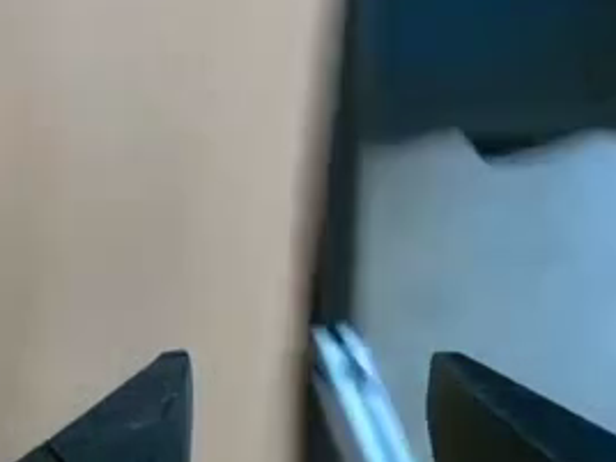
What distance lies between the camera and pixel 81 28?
0.25 metres

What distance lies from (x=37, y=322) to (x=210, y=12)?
0.13 metres

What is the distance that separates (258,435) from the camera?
318mm

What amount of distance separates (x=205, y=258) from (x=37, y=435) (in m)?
0.09

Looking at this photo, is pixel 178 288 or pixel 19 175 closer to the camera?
pixel 19 175

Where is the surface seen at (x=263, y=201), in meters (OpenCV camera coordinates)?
(-0.019, -0.012, 0.297)

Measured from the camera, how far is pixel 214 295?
29.4 cm

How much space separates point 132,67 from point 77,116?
2.6 cm

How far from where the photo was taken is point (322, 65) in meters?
0.30

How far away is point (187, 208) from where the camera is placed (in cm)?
28.1

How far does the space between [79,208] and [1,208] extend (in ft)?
0.09

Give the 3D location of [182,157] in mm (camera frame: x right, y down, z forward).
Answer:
(-47, -27, 276)

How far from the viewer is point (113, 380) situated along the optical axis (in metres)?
0.28

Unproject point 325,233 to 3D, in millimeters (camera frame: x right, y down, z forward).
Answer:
(6, 1, 315)

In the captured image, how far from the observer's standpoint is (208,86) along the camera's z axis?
0.28 meters

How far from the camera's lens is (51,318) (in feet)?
0.86

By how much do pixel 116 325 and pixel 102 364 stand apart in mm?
16

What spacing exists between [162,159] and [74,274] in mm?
53

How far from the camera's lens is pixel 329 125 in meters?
0.31
